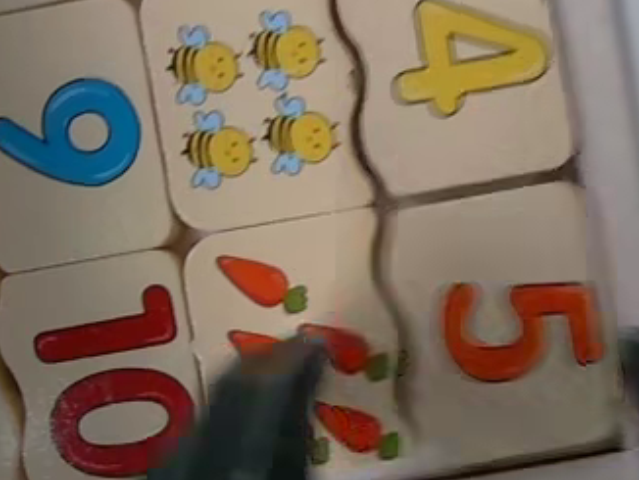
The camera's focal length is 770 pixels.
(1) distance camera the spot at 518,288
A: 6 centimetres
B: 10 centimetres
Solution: B
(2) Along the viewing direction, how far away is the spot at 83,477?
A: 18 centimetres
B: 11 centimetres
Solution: B
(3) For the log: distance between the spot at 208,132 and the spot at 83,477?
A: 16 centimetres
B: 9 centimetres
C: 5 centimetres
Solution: C
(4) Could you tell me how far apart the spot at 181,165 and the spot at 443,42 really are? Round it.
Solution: 4 centimetres.
